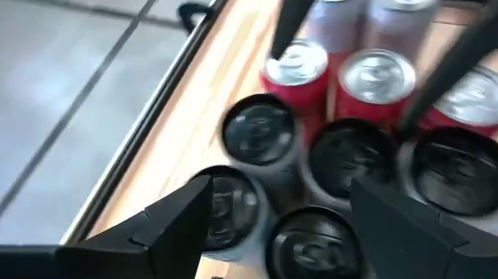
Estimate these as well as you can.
If someone behind the camera can't find the black-topped can at x=242, y=216, should I say check to the right or left of the red can at x=376, y=74? -> left
Which way would a fan aimed from the canned beverage at x=262, y=129 at the red can at x=376, y=74 push the air, left or right as seen by the camera? -> right
